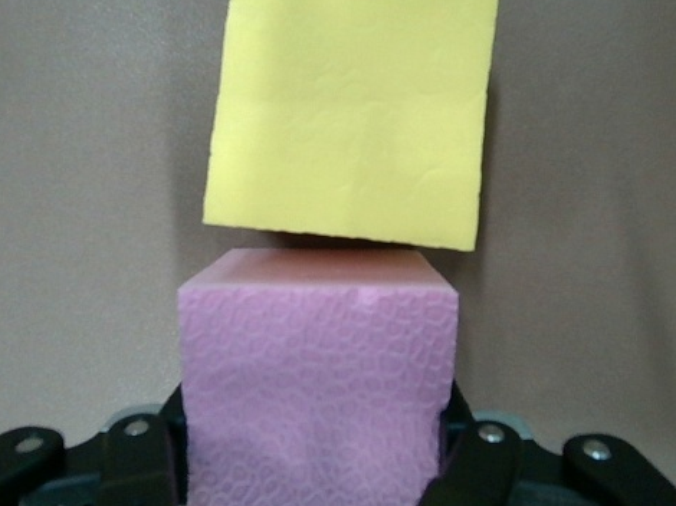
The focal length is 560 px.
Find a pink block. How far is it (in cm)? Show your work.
Position in the image: (320, 351)
Edge pixels: (183, 386), (449, 386)
Size in pixels = 449 - 183 = 266 px
True size ≈ 5.7 cm
Distance from the camera = focal length × true size / size in pixels = 560 × 5.7 / 266 = 12.0 cm
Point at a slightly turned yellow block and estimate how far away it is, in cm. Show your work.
Position in the image: (348, 128)
Edge pixels: (222, 76), (485, 103)
Size in pixels = √((485 - 222)² + (103 - 76)²) = 264 px
True size ≈ 5.7 cm
Distance from the camera = focal length × true size / size in pixels = 560 × 5.7 / 264 = 12.1 cm
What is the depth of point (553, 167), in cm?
18.2
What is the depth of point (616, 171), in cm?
18.4
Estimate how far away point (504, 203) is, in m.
0.182
